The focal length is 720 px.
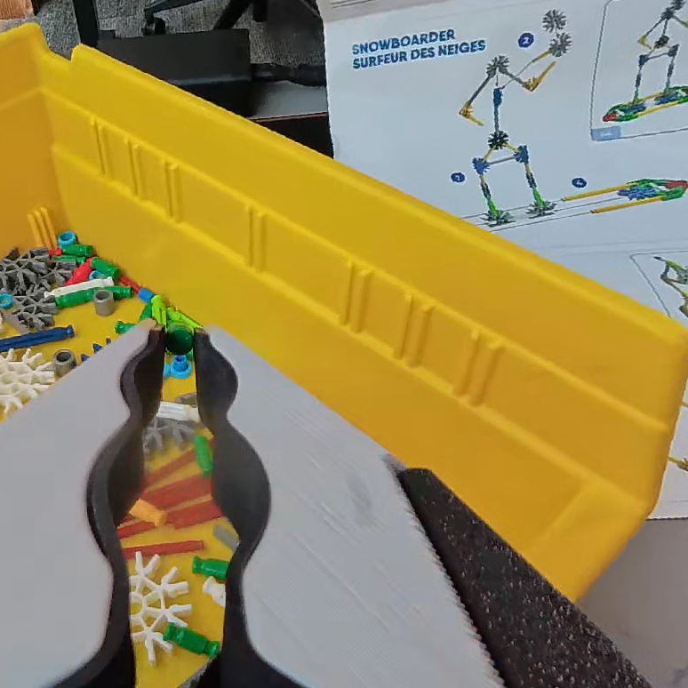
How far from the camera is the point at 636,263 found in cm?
36.7

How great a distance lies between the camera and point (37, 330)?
0.305 meters

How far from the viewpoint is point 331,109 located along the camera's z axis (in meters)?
0.405

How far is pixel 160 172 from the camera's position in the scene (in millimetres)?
283

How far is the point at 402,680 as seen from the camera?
6.9 cm

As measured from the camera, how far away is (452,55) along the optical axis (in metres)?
0.397

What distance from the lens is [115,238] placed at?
12.89 inches

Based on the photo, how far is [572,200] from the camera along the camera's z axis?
1.296 ft
